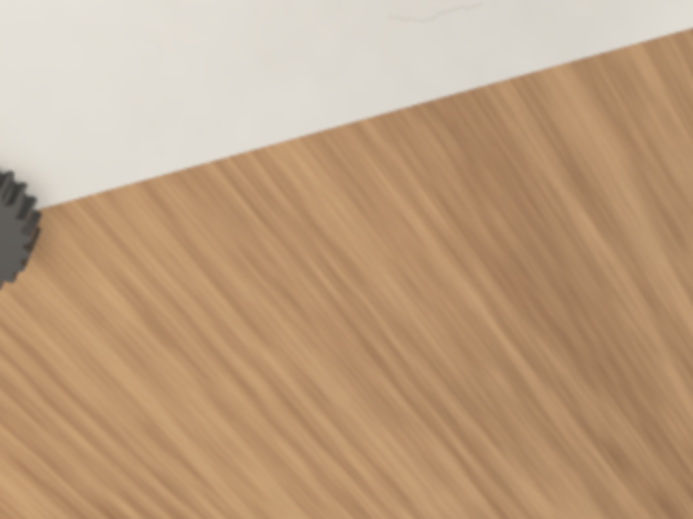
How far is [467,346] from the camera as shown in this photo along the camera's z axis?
0.312 m

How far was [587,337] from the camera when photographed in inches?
12.33

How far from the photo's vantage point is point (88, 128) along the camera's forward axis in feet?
0.898

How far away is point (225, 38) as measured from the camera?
0.266 metres

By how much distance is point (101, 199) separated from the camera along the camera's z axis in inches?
11.14

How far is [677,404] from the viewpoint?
32.6 centimetres
